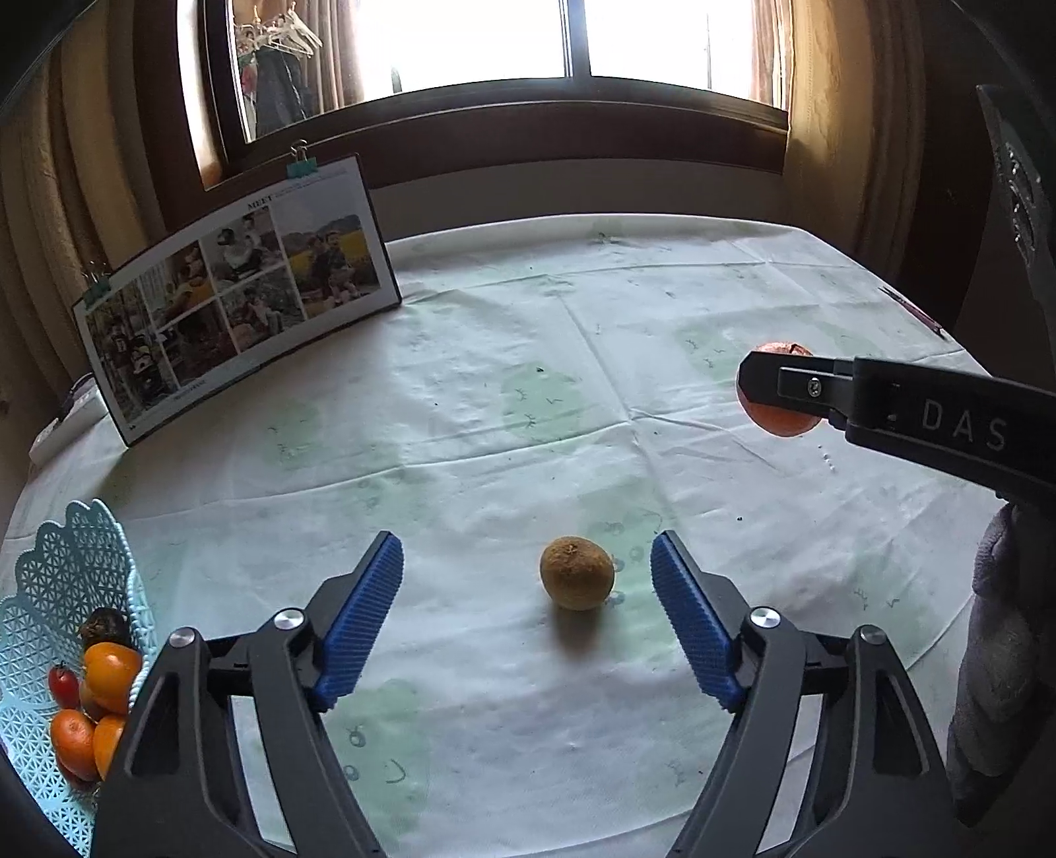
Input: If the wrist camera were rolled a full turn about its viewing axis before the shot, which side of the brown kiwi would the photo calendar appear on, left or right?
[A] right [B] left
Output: [B] left
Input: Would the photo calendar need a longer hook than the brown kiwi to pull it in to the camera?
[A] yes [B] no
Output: [A] yes
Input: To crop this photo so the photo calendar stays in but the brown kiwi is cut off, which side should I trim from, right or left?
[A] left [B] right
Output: [B] right
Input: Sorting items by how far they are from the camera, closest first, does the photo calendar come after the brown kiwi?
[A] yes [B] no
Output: [A] yes
